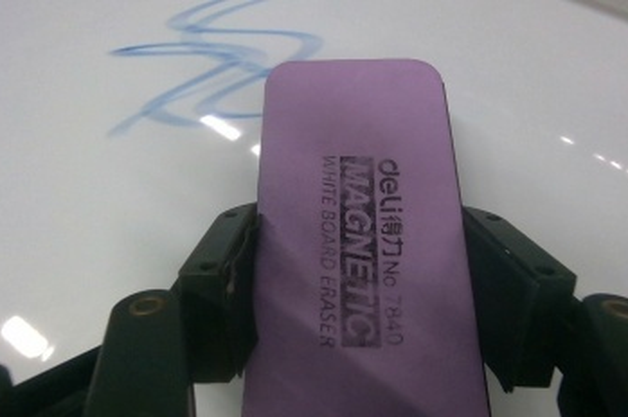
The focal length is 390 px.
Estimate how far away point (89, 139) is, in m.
0.138
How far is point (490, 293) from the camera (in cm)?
7.8
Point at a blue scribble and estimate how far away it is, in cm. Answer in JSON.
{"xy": [240, 58], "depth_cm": 15.0}
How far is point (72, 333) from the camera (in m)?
0.115
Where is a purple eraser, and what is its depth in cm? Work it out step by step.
Location: (367, 362)
Edges: (260, 245), (463, 245)
Apparent span = 463 - 260 = 203 px
Actual span ~ 4.5 cm
Depth = focal length * actual span / apparent span = 390 * 4.5 / 203 = 8.6 cm
